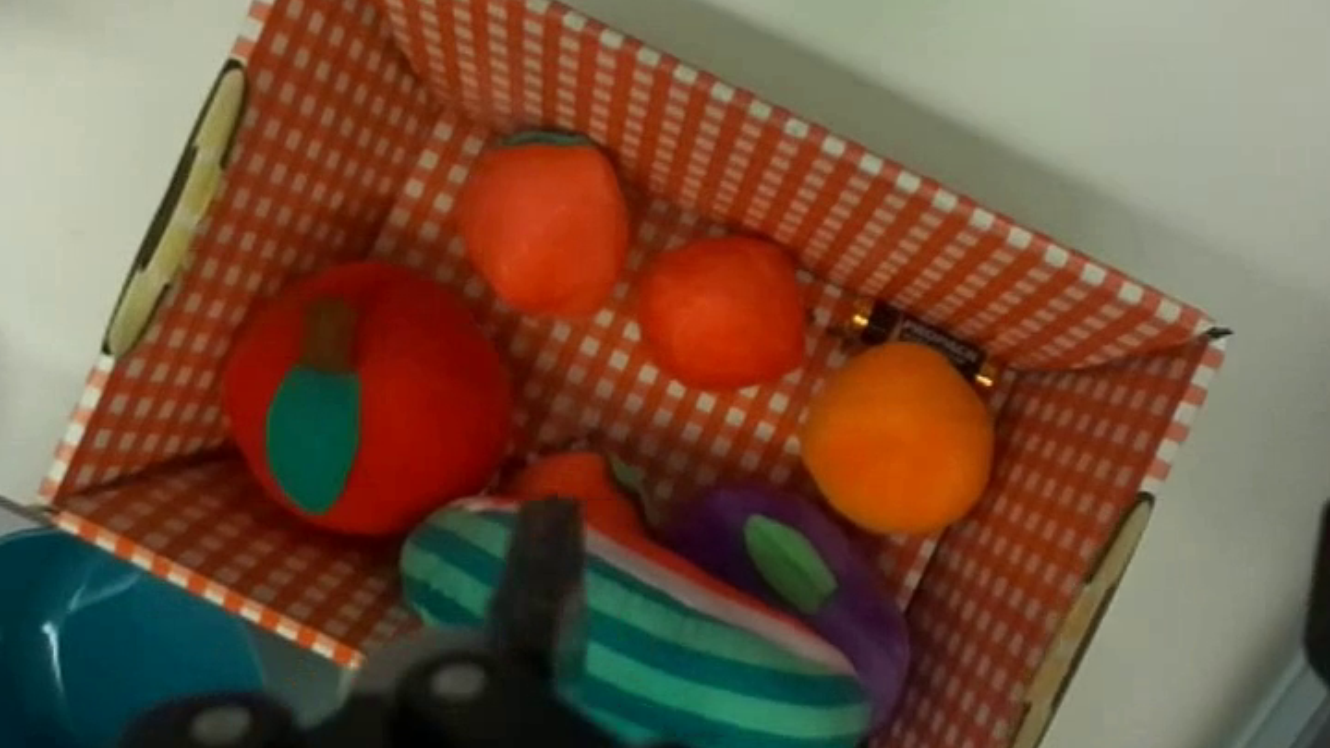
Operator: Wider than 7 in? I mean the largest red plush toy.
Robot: No.
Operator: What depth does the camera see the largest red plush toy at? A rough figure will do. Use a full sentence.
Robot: In this image, the depth of the largest red plush toy is roughly 15 in.
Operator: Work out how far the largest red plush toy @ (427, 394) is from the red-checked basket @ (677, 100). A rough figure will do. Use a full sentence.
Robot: In the real scene, the largest red plush toy and the red-checked basket are separated by 4 in, point to point.
